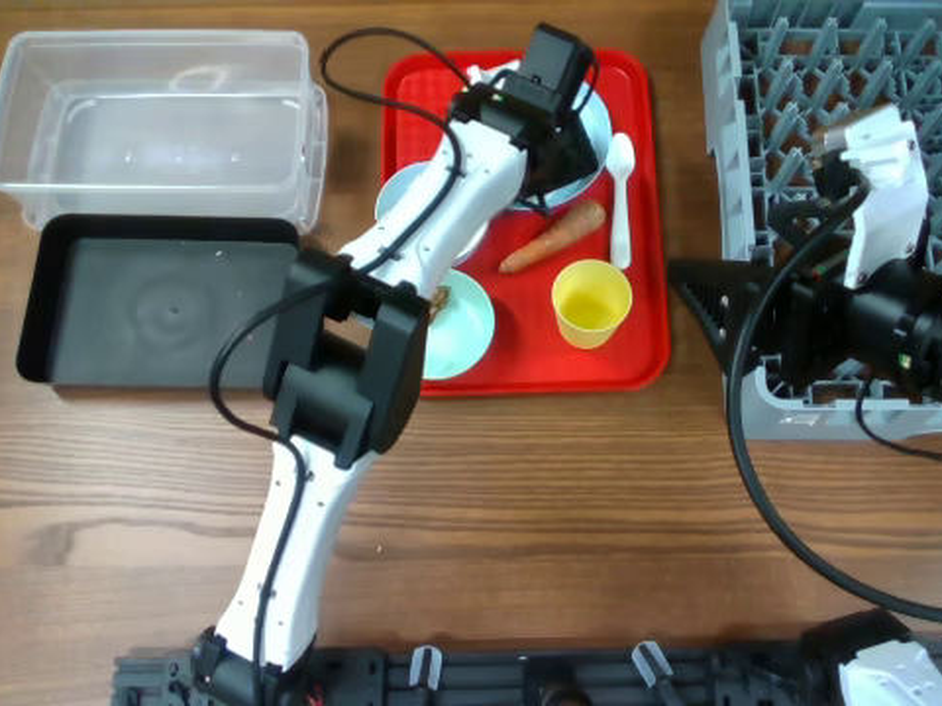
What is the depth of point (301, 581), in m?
0.649
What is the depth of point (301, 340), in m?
0.576
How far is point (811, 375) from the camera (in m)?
0.476
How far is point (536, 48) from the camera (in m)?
0.740
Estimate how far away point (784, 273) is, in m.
0.452
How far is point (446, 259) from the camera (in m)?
0.615
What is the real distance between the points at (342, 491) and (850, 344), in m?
0.352
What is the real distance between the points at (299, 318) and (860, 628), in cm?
49.0
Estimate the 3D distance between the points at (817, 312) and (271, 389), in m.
0.350
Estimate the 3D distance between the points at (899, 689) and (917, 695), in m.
0.013
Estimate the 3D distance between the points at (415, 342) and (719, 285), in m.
0.191
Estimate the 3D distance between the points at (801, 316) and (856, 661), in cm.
34.9
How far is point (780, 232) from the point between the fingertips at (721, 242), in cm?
4.6
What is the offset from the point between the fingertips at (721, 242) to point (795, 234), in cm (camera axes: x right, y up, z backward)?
4.9, 0.6, -1.1
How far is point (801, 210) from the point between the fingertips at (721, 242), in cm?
5.2
